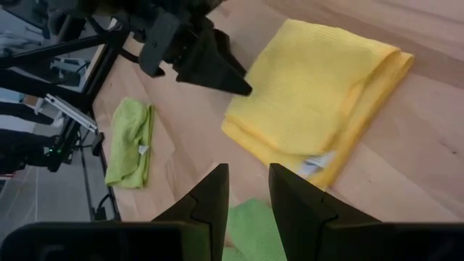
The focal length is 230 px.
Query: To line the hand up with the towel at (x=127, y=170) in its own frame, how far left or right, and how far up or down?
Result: 19.8 centimetres left, then 16.1 centimetres down
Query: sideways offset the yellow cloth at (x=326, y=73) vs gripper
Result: 8.4 centimetres right
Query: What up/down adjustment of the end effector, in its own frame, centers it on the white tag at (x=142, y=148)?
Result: 12.3 centimetres down
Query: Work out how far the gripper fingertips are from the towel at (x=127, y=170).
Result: 38.0 centimetres
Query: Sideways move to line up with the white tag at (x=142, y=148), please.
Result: 17.0 centimetres left
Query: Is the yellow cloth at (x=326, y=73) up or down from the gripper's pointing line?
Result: Up
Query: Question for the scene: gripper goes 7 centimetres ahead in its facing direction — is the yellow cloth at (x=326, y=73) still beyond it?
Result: Yes
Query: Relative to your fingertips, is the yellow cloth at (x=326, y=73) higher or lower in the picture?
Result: Higher
